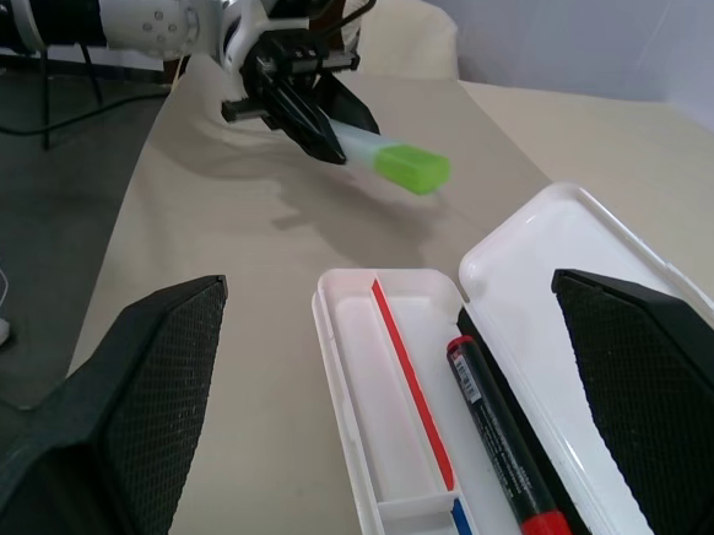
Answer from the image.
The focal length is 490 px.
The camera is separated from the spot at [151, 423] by 7 cm.
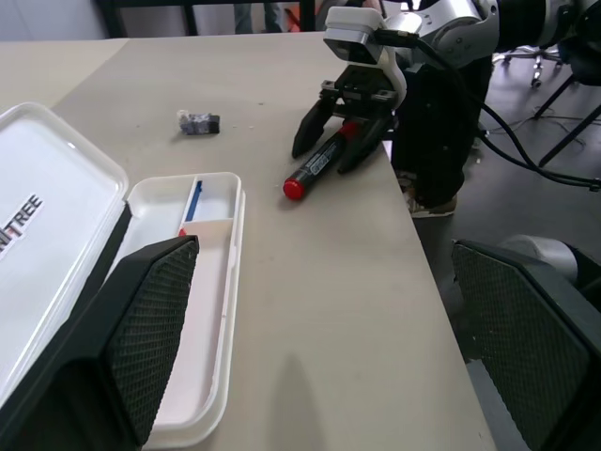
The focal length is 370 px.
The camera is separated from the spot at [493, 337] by 8 cm.
